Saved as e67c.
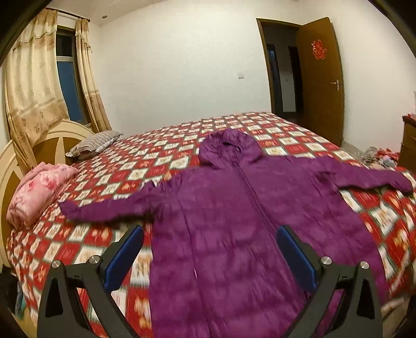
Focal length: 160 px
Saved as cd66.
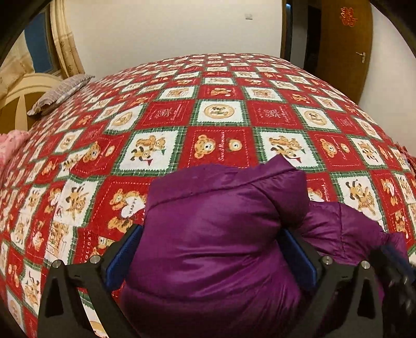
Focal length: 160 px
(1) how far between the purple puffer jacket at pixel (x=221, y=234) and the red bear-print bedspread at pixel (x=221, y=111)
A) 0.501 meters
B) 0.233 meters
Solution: B) 0.233 meters
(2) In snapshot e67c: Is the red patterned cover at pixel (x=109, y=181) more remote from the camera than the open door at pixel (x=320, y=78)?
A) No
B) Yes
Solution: A) No
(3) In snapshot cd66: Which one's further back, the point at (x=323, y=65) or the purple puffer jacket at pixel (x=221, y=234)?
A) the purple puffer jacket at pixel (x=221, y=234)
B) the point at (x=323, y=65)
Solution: B) the point at (x=323, y=65)
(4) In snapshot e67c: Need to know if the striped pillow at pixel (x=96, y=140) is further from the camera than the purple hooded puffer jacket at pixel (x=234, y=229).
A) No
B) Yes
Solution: B) Yes
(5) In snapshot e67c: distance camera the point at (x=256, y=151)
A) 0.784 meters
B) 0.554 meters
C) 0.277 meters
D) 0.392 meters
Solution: B) 0.554 meters
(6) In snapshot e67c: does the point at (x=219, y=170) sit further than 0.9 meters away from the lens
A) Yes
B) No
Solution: B) No
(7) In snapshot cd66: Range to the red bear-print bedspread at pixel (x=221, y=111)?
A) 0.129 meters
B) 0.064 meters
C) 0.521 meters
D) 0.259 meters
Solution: D) 0.259 meters
